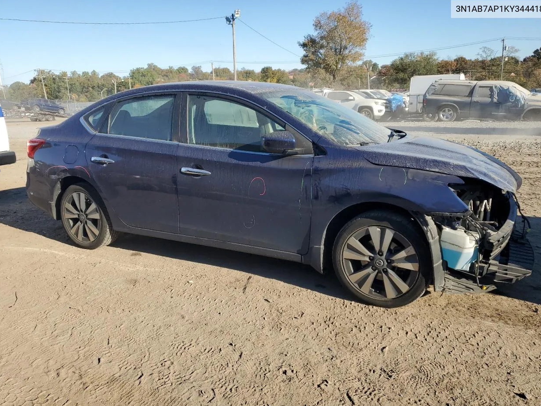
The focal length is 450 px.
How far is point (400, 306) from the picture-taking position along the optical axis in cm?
351

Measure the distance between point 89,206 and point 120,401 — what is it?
2.78m

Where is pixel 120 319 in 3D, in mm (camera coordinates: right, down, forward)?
(-1164, 908, 3509)

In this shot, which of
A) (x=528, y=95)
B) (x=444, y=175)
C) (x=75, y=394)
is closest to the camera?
(x=75, y=394)

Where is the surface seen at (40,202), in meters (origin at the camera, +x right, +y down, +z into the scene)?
(-2.66, -0.01, 5.23)

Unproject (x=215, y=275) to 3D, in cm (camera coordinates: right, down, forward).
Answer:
(-53, 69, 430)

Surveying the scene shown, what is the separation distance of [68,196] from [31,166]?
698 millimetres

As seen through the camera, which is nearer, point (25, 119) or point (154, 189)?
point (154, 189)

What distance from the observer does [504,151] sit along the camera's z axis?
1033 centimetres

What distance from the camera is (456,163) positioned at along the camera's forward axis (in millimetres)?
3365

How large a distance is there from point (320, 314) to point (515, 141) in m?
10.9

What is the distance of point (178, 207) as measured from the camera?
427 cm

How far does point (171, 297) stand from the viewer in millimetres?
3857

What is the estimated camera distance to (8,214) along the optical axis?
660 centimetres

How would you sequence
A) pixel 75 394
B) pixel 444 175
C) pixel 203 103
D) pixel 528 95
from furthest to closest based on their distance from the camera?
1. pixel 528 95
2. pixel 203 103
3. pixel 444 175
4. pixel 75 394

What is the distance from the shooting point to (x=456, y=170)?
329cm

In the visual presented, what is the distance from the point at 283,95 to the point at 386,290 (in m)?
2.03

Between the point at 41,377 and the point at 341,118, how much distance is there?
3.20 metres

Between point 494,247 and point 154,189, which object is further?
point 154,189

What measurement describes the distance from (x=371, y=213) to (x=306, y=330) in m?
1.02

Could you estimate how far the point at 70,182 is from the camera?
16.4 ft

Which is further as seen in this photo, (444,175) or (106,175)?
(106,175)

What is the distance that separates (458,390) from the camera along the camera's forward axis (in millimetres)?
2585
